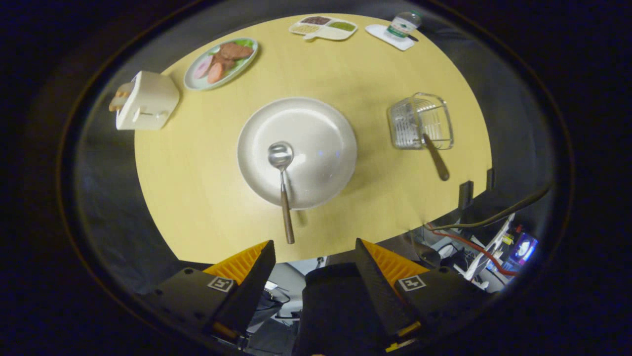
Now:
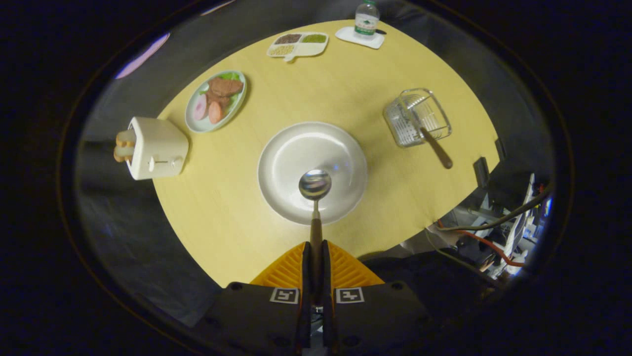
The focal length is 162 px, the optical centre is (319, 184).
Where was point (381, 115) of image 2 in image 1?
[384, 112]
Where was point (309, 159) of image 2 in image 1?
[297, 136]
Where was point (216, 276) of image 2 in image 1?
[174, 247]
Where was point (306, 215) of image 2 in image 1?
[277, 193]
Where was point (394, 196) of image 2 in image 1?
[375, 194]
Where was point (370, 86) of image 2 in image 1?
[383, 81]
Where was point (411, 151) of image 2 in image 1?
[406, 154]
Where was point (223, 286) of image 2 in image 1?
[180, 258]
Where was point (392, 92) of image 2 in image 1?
[403, 92]
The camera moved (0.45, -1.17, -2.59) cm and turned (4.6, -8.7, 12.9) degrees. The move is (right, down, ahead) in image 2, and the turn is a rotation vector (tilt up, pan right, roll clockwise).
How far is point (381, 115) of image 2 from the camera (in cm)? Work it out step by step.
Same point in image 1: (384, 112)
Lens distortion: too large to triangulate
Depth by eye ≈ 29.6 cm
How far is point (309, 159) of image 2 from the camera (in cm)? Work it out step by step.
Same point in image 1: (297, 136)
Lens distortion: too large to triangulate
Depth by eye ≈ 31.0 cm
